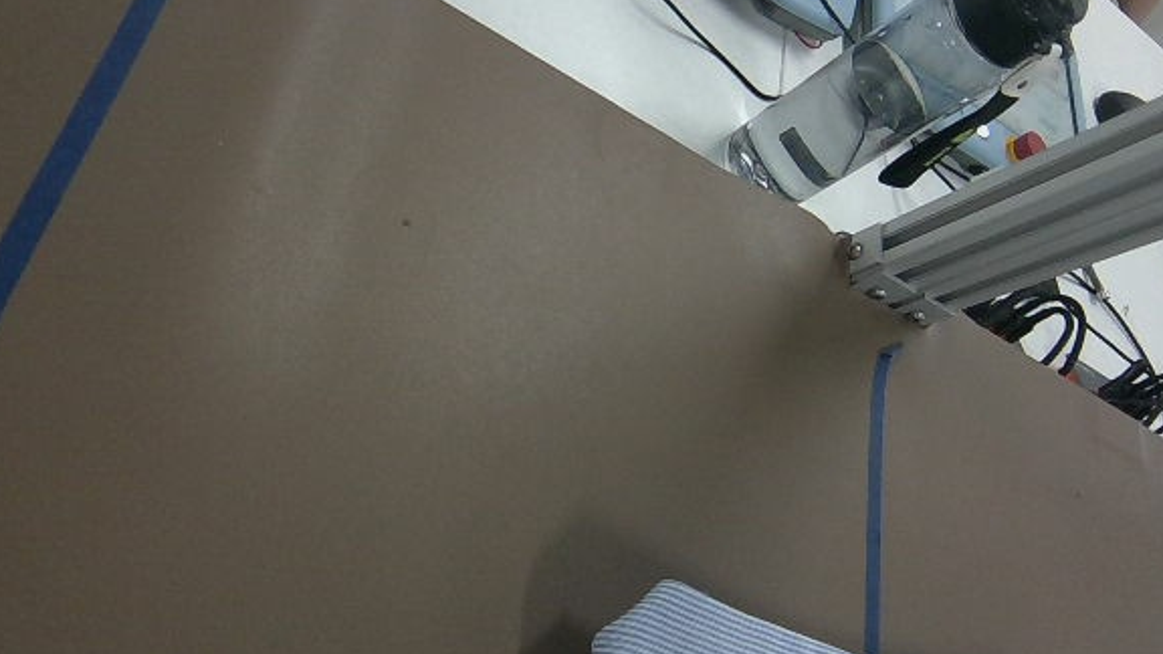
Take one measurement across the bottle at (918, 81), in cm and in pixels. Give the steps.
Real span ≈ 6.6 cm
Edges: (879, 29), (944, 116)
Apparent span = √((944 - 879)² + (116 - 29)²) = 109 px
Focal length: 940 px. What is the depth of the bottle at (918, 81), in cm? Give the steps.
Depth = focal length · real span / apparent span = 940 · 6.6 / 109 = 56.9 cm
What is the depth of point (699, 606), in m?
0.39
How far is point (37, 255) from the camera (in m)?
0.30
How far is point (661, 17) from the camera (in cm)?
67.9
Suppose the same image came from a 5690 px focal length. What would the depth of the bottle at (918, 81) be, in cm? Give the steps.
Depth = focal length · real span / apparent span = 5690 · 6.6 / 109 = 344.5 cm
